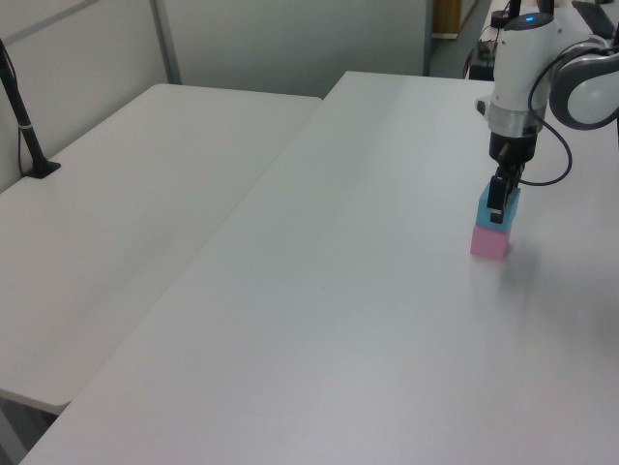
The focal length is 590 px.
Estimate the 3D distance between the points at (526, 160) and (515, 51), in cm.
19.5
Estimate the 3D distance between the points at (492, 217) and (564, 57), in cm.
29.9
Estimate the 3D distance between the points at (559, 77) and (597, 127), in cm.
9.3
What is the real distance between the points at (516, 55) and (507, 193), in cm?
24.5
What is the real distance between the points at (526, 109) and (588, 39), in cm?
13.1
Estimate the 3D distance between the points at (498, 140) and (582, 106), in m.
0.18
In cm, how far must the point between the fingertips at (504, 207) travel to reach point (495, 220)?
5.8
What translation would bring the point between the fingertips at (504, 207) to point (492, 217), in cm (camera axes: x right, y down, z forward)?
-3.5, 1.9, -4.3
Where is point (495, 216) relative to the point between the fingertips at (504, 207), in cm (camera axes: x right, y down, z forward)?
-3.1, 1.8, -4.8
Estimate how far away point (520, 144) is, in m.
0.98
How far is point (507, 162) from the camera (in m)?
1.00
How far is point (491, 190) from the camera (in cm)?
100.9
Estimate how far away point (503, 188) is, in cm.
99.7
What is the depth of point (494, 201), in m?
1.03
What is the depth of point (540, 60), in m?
0.89
